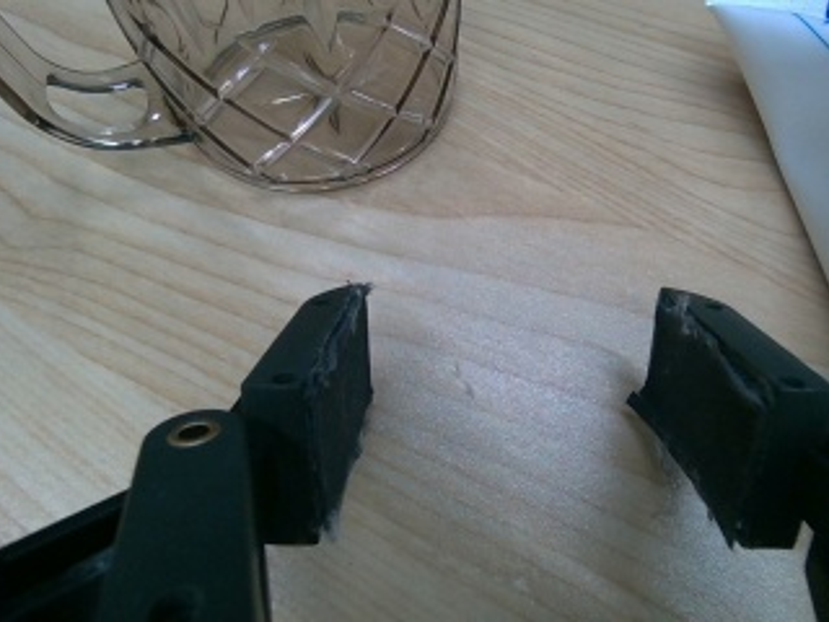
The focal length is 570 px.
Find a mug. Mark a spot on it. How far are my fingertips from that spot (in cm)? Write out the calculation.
Where the fingertips would meet: pixel (509, 343), depth ≈ 11.2 cm
Mug: pixel (304, 84), depth ≈ 10.6 cm
Ahead = object depth - fingertip depth = 10.6 - 11.2 = -0.6 cm
Right of the fingertips ≈ -3.9 cm
Down from the fingertips ≈ -4.9 cm
Distance = sqrt(ahead^2 + right^2 + down^2) = sqrt((-0.6)^2 + (-3.9)^2 + (-4.9)^2) = 6.3 cm
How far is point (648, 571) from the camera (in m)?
0.093
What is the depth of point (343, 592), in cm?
9.2
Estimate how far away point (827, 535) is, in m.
0.065
